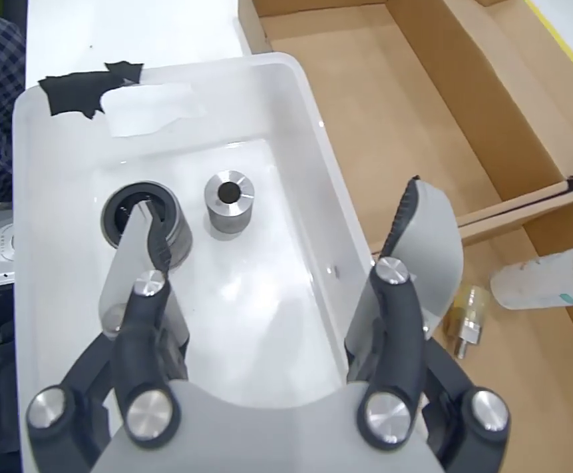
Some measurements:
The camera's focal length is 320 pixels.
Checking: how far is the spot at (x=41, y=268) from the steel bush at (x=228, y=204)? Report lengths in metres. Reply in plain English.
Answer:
The direct distance between the spot at (x=41, y=268) and the steel bush at (x=228, y=204) works out to 0.120 m.
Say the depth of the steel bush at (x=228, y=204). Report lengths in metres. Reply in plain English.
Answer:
Relative to the camera, the steel bush at (x=228, y=204) sits at a depth of 0.238 m.
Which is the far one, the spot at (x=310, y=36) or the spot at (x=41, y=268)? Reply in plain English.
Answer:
Comparing the spot at (x=310, y=36) with the spot at (x=41, y=268), the object at greater depth is the spot at (x=310, y=36).
